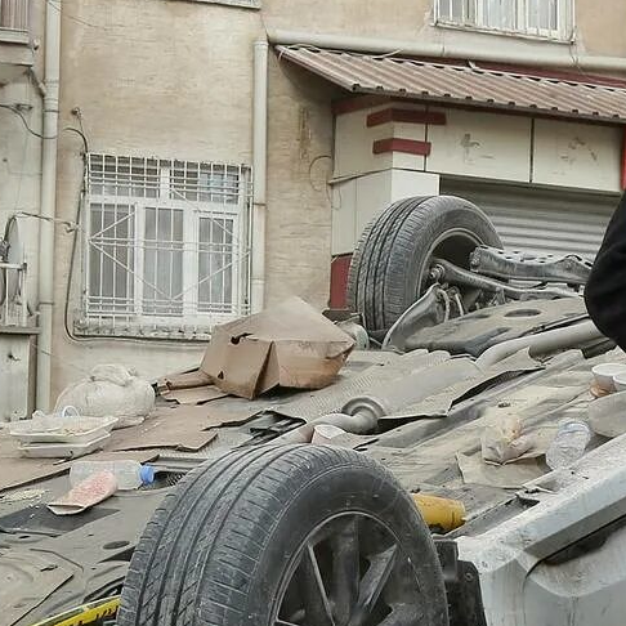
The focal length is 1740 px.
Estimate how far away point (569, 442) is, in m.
4.016
